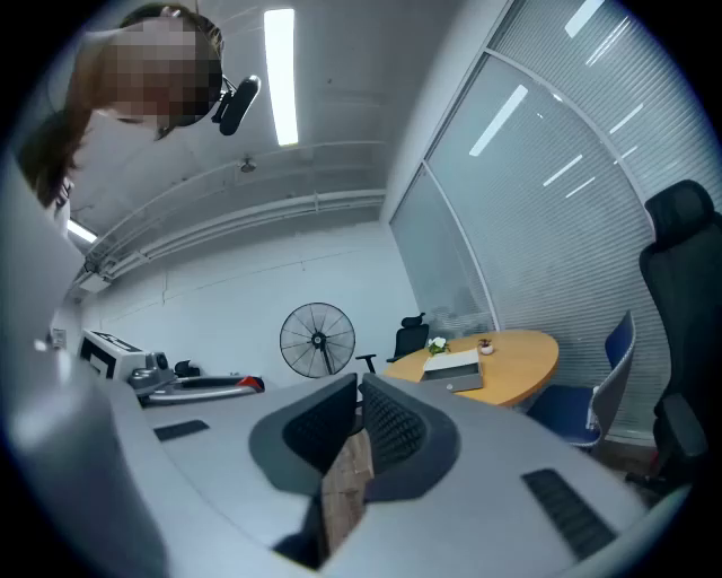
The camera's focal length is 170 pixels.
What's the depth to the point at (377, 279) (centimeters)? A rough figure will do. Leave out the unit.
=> 238
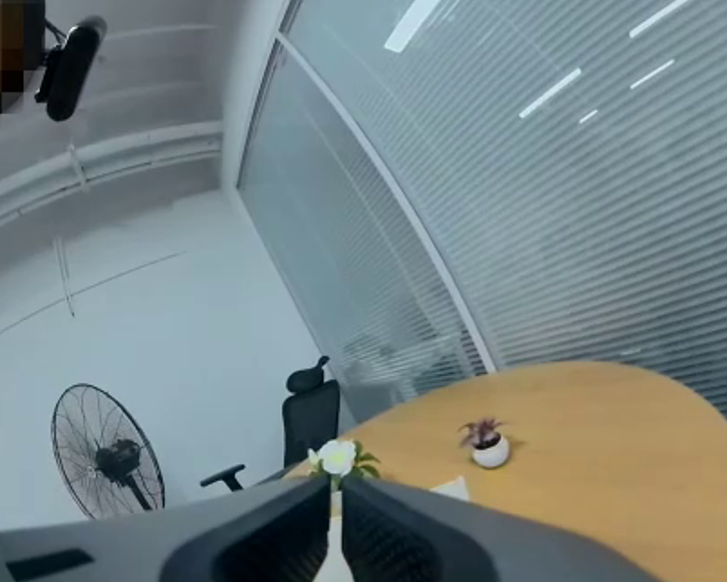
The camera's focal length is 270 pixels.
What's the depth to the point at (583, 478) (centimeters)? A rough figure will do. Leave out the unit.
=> 25
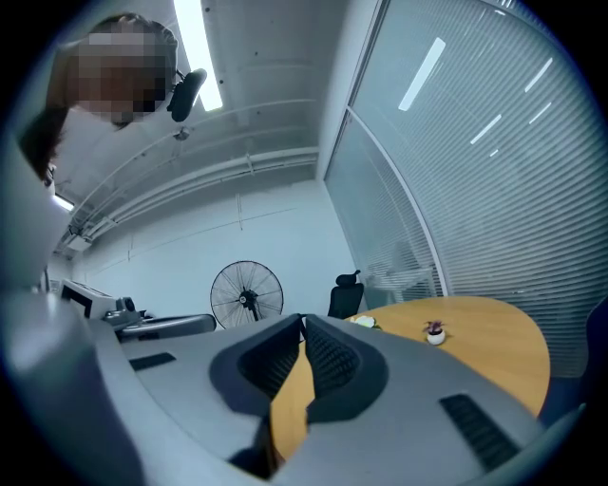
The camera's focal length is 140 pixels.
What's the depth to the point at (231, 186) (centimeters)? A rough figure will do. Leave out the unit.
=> 218
